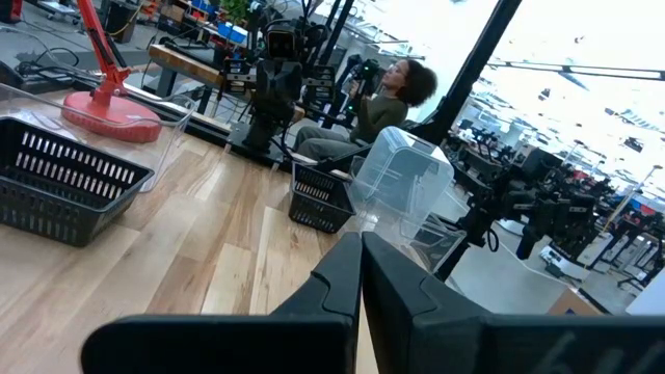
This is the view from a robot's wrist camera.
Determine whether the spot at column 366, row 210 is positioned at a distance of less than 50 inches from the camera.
Yes
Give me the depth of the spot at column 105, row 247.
About 337 millimetres
